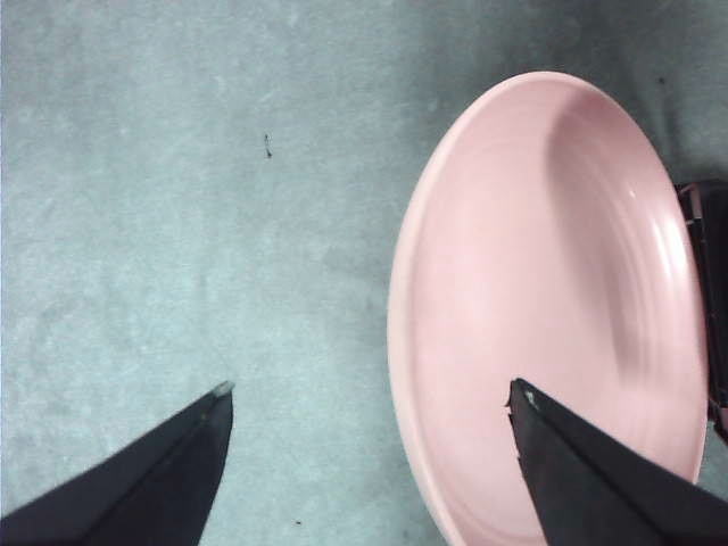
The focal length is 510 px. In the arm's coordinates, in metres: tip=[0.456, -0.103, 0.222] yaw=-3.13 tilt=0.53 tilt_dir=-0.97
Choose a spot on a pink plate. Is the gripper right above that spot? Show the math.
Pink plate: at (544, 267)
Spot straight below the gripper: (400, 385)
Offset right in the image ≈ 0.039 m
Offset up in the image ≈ 0.041 m
Image right, in the arm's axes = (cos(yaw), sin(yaw)) = (cos(-3.13), sin(-3.13)) = (-1.000, -0.012)
Image up, in the arm's axes = (-sin(yaw), cos(yaw)) = (0.012, -1.000)
Move = offset right × image right + offset up × image up = 0.039 × (-1.000, -0.012) + 0.041 × (0.012, -1.000) = (-0.039, -0.041) m
Goal = tip + move = (0.456, -0.103) + (-0.039, -0.041) = (0.417, -0.144) m
Distance to move = √((-0.039)² + (-0.041)²) = 0.057 m
Lined up (within 0.02 m)? 0.057 ≥ 0.02, so no
